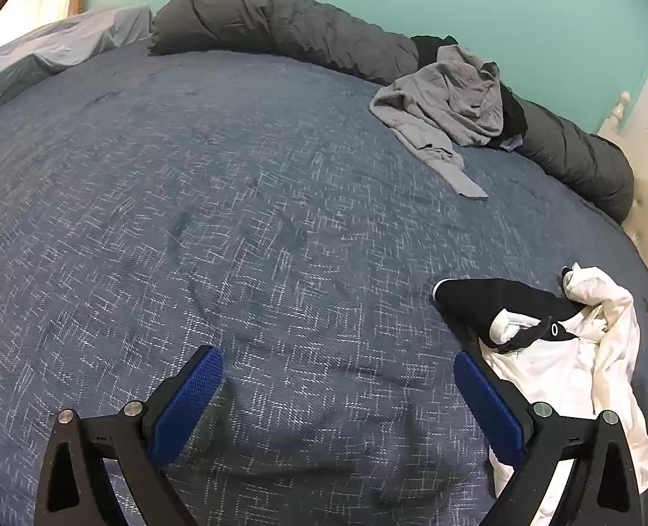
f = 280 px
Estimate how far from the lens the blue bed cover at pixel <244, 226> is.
20.6 cm.
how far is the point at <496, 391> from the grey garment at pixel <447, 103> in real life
approx 69.9 cm
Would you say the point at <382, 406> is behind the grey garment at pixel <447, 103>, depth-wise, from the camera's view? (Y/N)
N
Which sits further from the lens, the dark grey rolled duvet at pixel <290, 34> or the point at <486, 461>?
The dark grey rolled duvet at pixel <290, 34> sits farther back.
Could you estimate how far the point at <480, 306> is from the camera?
About 17.8 cm from the camera.
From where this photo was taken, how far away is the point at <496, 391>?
It's about 7.3 cm away.
